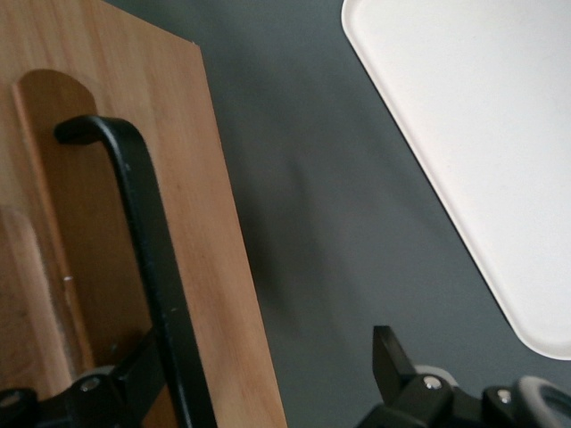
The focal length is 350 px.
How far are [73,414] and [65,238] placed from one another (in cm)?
6.1

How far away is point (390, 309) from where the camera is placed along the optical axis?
36.4 centimetres

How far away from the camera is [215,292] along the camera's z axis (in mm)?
190

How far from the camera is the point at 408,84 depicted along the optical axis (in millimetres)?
320

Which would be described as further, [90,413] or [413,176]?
[413,176]

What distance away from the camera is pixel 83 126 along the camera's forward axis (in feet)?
0.389

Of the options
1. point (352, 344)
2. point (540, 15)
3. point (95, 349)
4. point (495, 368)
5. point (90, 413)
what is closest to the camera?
point (90, 413)

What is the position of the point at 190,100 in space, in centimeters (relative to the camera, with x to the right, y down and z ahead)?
(-6.1, -7.0, 21.1)

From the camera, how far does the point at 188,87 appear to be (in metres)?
0.212

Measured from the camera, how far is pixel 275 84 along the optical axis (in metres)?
0.375

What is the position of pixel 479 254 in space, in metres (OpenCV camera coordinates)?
(0.176, 0.037, 0.317)

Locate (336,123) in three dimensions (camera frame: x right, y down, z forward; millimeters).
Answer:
(49, -94, 355)

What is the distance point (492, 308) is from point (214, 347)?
0.274m

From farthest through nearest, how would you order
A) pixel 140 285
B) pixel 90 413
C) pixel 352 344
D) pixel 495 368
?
pixel 352 344, pixel 495 368, pixel 140 285, pixel 90 413

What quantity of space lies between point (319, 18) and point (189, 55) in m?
0.183

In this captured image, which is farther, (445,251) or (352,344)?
(352,344)

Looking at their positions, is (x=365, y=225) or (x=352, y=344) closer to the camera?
(x=365, y=225)

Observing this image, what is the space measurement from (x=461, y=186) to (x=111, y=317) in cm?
29.9

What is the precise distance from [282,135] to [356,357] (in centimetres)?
26.4

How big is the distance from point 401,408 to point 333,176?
0.979 feet

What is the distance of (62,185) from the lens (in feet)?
0.412

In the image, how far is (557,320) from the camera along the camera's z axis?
0.300 metres

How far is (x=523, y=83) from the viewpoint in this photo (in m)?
0.284
